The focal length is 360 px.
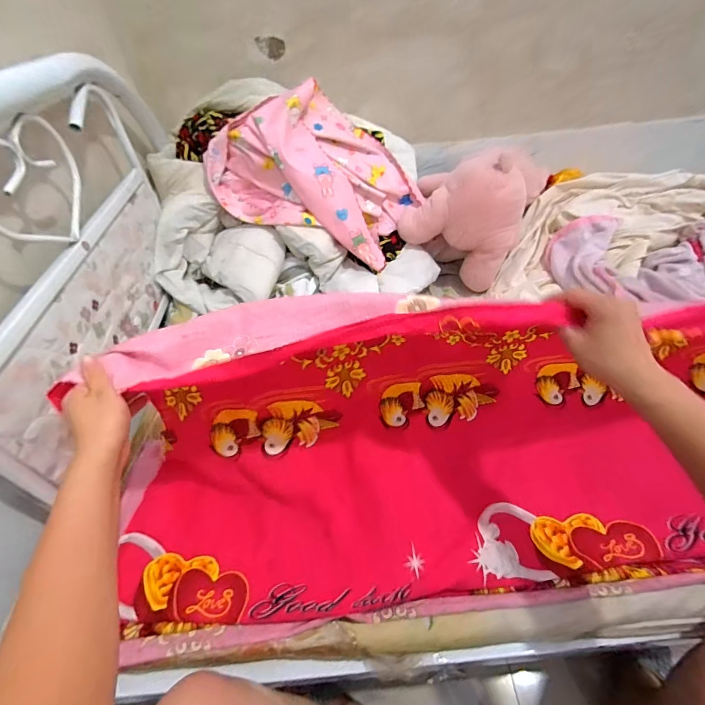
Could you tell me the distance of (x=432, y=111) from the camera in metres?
1.200

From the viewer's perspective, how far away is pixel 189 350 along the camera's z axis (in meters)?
0.471

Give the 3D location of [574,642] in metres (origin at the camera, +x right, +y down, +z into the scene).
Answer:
(0.307, 0.401, 0.499)

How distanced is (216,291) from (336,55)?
2.571ft

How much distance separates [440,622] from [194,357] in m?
0.492

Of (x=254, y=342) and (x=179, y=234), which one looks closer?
(x=254, y=342)

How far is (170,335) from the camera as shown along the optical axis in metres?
0.467

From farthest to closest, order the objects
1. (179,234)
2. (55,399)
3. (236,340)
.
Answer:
(179,234)
(236,340)
(55,399)

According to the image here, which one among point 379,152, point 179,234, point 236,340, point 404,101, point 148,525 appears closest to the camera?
point 236,340

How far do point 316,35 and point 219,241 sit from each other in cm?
64.4

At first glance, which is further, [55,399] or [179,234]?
[179,234]

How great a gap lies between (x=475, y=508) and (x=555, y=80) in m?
1.256

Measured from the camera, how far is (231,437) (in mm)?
595

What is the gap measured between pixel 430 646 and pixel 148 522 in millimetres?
471

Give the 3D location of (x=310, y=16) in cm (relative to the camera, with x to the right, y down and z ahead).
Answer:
(-11.4, -91.8, 99.3)

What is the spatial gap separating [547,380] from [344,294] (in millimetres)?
444

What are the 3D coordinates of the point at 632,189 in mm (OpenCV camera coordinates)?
(775, -452, 1005)

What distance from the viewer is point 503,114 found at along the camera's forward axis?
3.878 ft

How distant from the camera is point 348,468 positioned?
1.993 ft

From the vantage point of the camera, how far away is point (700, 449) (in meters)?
0.309

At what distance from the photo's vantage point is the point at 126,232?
80.2 centimetres

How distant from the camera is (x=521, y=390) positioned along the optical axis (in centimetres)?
68.0
